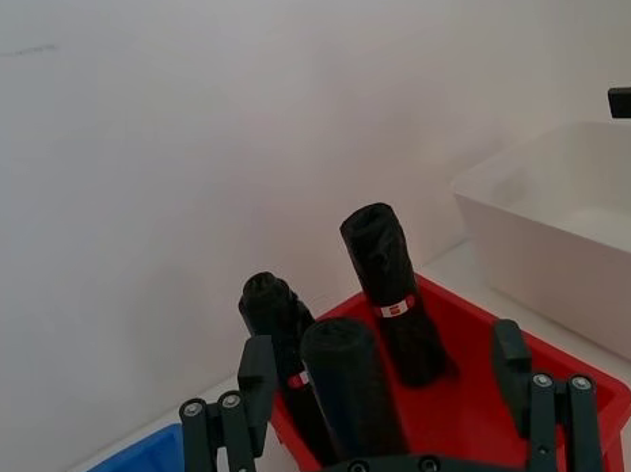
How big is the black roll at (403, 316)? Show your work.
Real size ≈ 15.8 cm
Endpoints: (362, 207), (429, 382)
Size in pixels = √((429 − 362)² + (382 − 207)²) = 187 px
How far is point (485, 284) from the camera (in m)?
0.562
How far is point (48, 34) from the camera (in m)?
0.418
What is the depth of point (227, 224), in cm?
51.3
